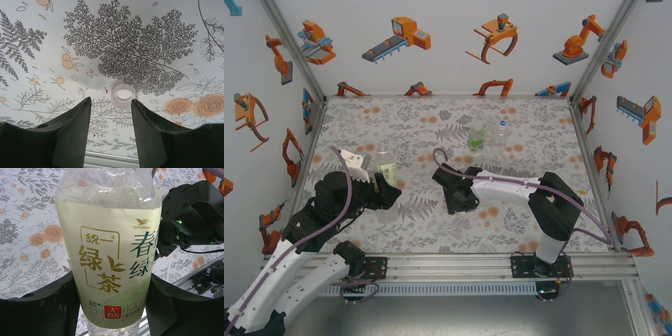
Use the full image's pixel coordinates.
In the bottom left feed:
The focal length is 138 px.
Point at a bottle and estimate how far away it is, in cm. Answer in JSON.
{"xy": [108, 255], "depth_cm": 7.4}
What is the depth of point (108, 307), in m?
0.095
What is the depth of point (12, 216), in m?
0.316
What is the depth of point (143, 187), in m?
0.067
